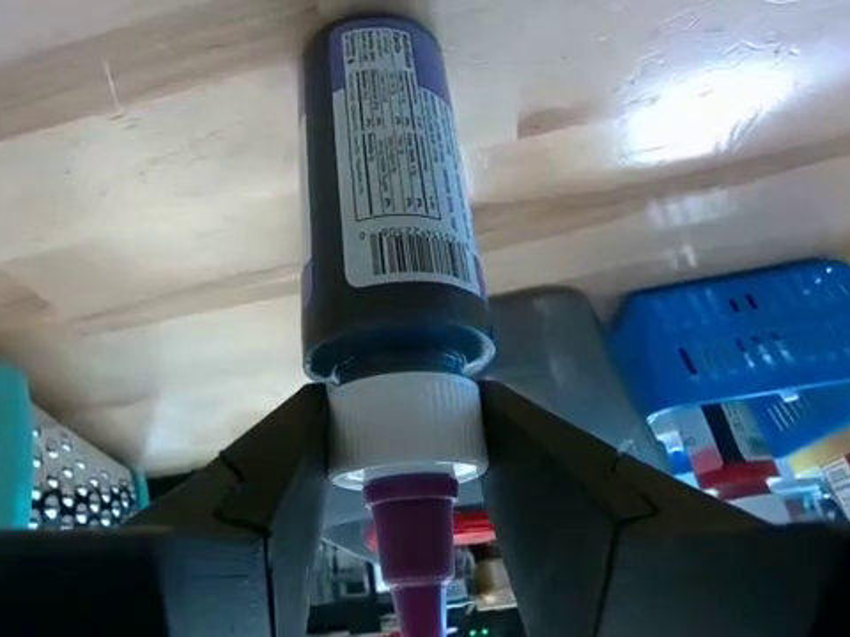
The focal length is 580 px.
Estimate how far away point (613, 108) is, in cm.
16.0
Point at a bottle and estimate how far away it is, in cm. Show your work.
Position in the image: (399, 345)
Edges: (303, 328), (487, 324)
Apparent size = sqrt((487 - 303)^2 + (328 - 324)^2) = 184 px
Actual size: about 3.2 cm
Distance from the camera = focal length * actual size / apparent size = 580 * 3.2 / 184 = 10.1 cm
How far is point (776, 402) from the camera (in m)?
0.316
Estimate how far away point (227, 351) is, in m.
0.263
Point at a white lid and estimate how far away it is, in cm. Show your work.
Position in the image: (406, 416)
Edges: (333, 434), (480, 422)
Apparent size = sqrt((480 - 333)^2 + (434 - 422)^2) = 147 px
Actual size: about 2.4 cm
Distance from the camera = focal length * actual size / apparent size = 580 * 2.4 / 147 = 9.5 cm
